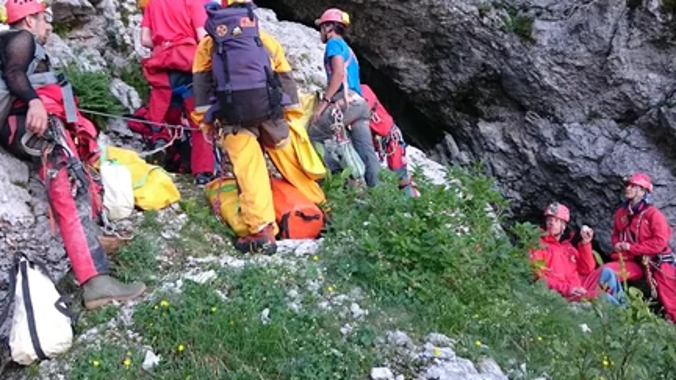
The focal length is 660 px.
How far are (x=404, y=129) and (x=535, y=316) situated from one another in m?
12.0

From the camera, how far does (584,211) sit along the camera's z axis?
14053 mm

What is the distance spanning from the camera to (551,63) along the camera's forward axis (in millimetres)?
13896

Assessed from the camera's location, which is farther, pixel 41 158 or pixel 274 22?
pixel 274 22

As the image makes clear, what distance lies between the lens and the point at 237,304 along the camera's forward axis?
4.48 meters

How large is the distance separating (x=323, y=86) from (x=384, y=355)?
17.1ft

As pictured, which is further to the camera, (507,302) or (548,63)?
(548,63)

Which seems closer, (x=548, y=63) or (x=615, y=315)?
(x=615, y=315)

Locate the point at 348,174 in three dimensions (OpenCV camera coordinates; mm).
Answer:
(91, -155, 6394)

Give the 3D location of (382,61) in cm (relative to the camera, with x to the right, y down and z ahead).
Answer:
(101, -295, 1508)

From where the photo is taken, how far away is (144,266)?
16.3ft

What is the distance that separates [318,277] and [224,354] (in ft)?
3.56

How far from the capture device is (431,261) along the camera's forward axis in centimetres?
520

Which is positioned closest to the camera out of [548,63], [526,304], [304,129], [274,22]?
[526,304]

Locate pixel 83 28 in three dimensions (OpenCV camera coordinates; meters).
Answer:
(-3.22, -2.04, 7.98)

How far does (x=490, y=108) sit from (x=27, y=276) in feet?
40.9

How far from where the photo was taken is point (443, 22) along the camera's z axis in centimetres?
1398

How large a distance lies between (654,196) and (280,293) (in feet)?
35.3

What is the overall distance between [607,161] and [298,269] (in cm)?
1034

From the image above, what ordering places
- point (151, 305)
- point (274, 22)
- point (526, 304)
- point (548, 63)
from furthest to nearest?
point (548, 63), point (274, 22), point (526, 304), point (151, 305)

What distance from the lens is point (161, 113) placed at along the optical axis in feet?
23.0

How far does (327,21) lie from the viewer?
6.92 m

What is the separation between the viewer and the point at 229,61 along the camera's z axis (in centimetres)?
518
